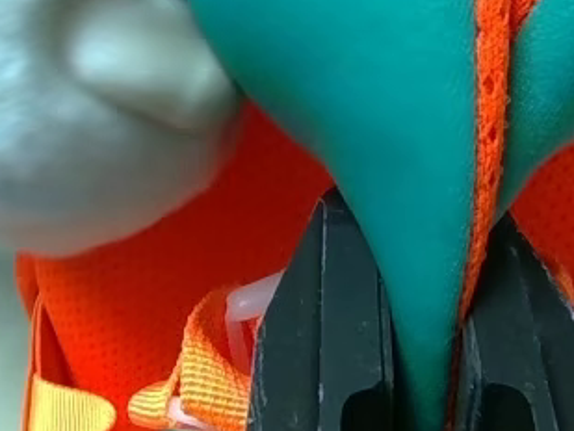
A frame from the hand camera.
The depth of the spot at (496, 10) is 7 centimetres.
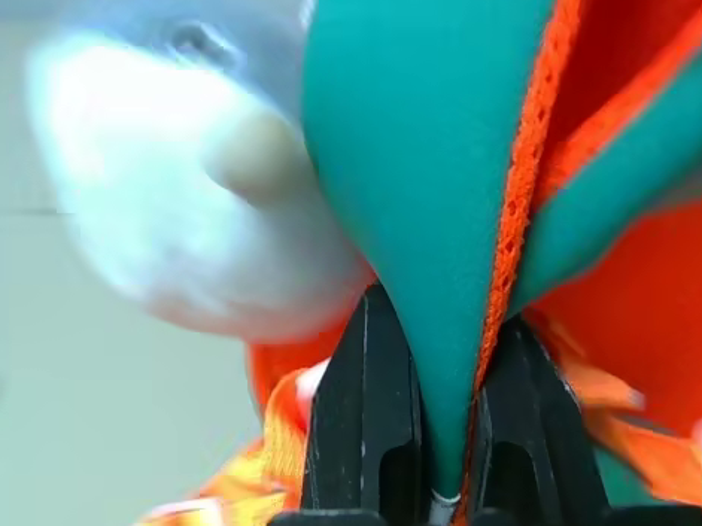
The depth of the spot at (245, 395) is 30 centimetres.
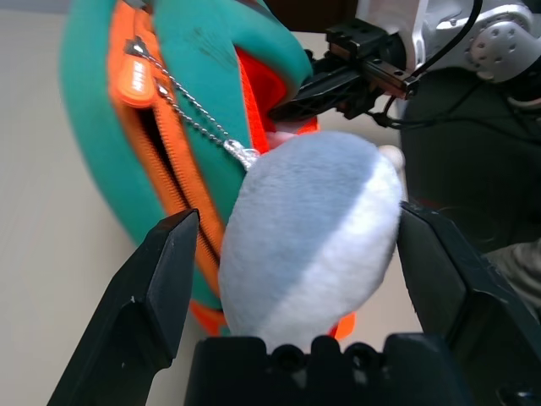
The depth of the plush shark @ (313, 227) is 10 centimetres.
